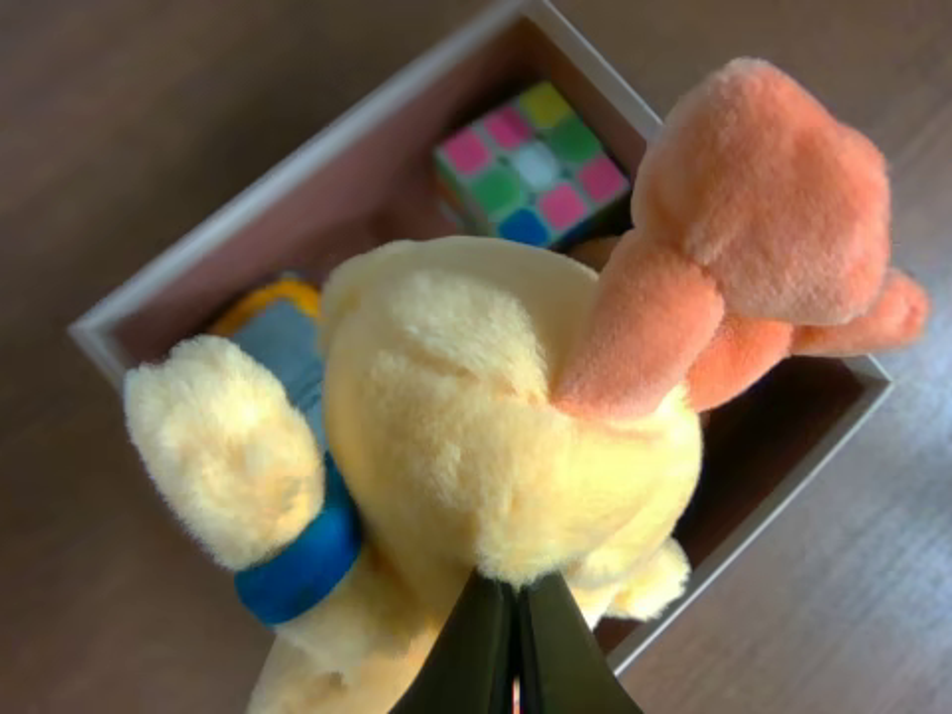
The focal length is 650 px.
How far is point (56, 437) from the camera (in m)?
0.28
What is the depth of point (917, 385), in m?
0.32
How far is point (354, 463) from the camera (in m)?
0.10
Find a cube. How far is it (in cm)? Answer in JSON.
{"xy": [530, 175], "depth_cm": 25.3}
